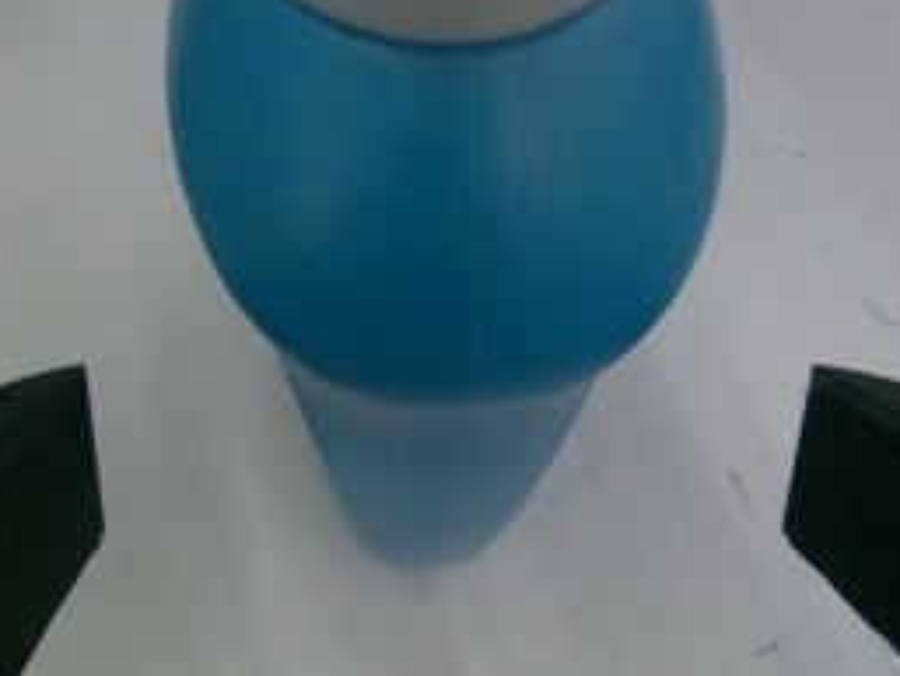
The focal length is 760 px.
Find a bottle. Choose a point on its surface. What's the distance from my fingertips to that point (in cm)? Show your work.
Where the fingertips would meet: pixel (430, 397), depth ≈ 11.2 cm
Bottle: pixel (446, 89), depth ≈ 5.4 cm
Ahead = object depth - fingertip depth = 5.4 - 11.2 = -5.8 cm
Right of the fingertips ≈ -0.3 cm
Down from the fingertips ≈ -2.5 cm
Total distance = √(ahead² + right² + down²) = √((-5.8)² + (-0.3)² + (-2.5)²) = 6.3 cm
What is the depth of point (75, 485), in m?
0.088
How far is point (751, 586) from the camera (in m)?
0.203
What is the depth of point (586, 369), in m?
0.067
